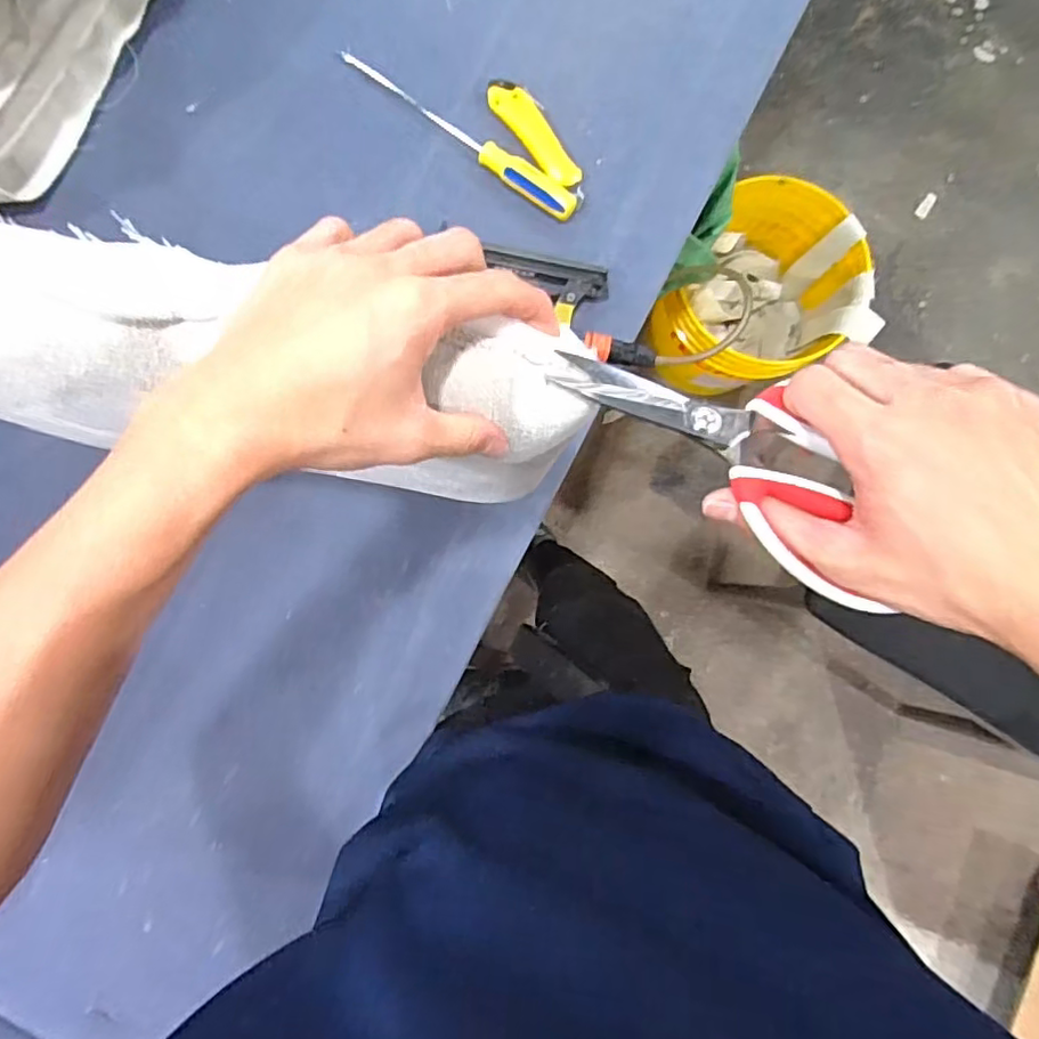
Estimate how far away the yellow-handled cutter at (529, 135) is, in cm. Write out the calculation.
Edge pixels: (493, 81), (579, 186)
True size across the view ≈ 14.3 cm
Size in pixels = sqrt((579 - 493)^2 + (186 - 81)^2) = 136 px
Focal length ≈ 690 px
Depth = focal length * true size / size in pixels = 690 * 14.3 / 136 = 72.6 cm
